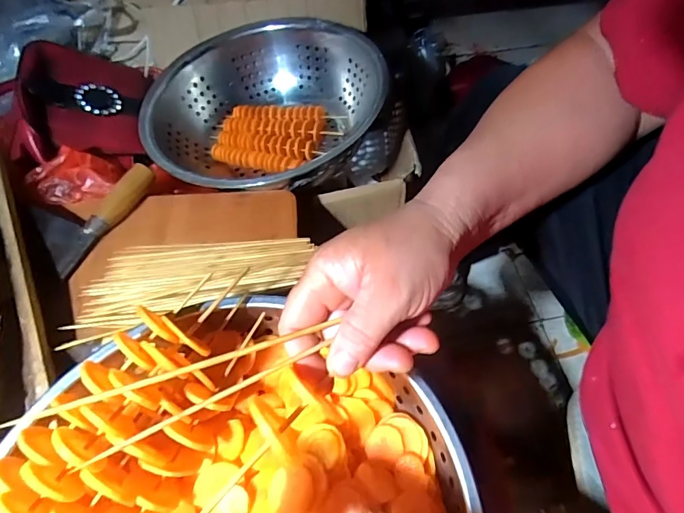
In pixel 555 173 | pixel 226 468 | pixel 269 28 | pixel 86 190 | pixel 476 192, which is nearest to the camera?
pixel 476 192

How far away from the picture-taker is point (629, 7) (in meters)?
0.254

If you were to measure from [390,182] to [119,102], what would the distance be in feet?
1.373

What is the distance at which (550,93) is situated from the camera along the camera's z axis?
27.7cm

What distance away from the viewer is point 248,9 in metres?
0.722

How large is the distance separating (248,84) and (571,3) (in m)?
1.206

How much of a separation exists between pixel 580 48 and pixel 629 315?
18.7 cm

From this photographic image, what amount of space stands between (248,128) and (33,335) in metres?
0.430

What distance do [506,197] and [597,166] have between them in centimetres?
8.7

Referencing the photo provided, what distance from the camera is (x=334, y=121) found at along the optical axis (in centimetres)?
72.9

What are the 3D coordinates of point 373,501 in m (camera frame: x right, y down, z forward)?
(0.024, 0.174, 0.325)

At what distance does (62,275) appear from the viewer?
0.496 meters

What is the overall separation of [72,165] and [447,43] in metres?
1.060

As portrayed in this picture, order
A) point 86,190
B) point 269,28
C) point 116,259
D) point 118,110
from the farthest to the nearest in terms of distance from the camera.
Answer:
1. point 269,28
2. point 118,110
3. point 86,190
4. point 116,259

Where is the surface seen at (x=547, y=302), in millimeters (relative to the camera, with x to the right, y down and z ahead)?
(377, 82, 770)

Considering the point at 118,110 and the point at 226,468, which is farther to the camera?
the point at 118,110

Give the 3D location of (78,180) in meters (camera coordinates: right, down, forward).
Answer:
(-0.328, -0.098, 0.556)

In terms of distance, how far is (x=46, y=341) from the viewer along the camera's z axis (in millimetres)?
435

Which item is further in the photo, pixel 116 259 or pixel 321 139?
pixel 321 139

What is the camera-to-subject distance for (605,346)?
0.317 m

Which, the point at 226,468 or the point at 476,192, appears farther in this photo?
the point at 226,468

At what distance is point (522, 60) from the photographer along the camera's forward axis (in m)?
1.144

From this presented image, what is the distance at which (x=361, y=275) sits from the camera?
0.239 meters
